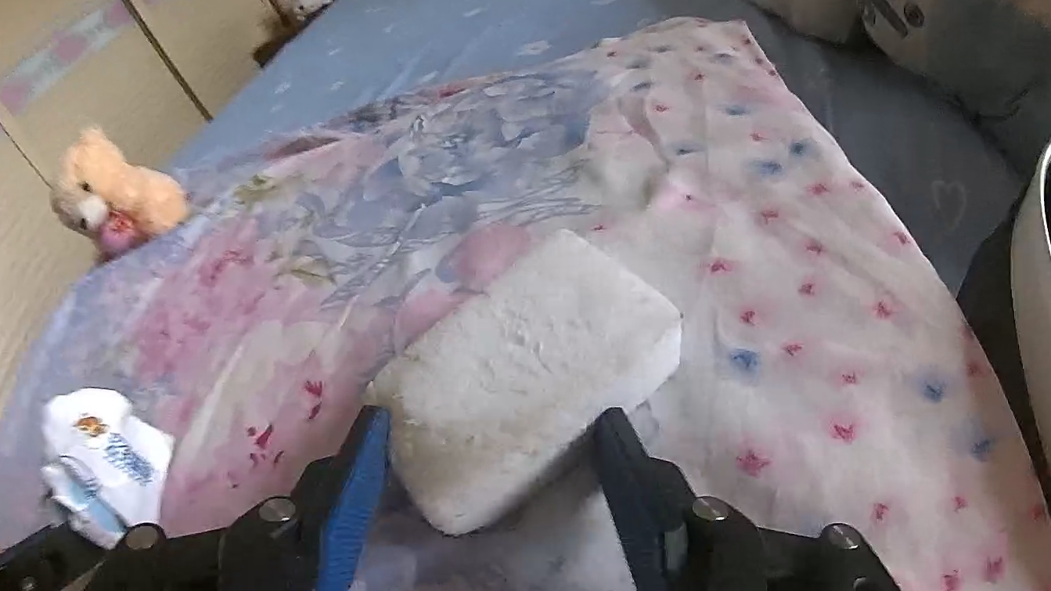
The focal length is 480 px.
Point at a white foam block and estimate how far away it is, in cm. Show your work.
Pixel: (534, 374)
Edges: (398, 477), (642, 279)
Size in pixels = √((642 - 398)² + (477 - 279)²) = 314 px
Physical size ≈ 8.3 cm
Distance from the camera = focal length × physical size / size in pixels = 480 × 8.3 / 314 = 12.7 cm
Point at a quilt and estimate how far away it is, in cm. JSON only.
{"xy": [830, 303], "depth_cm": 12.1}
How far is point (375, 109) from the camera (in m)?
0.532
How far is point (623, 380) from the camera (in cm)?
11.4
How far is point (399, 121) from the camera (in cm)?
32.1
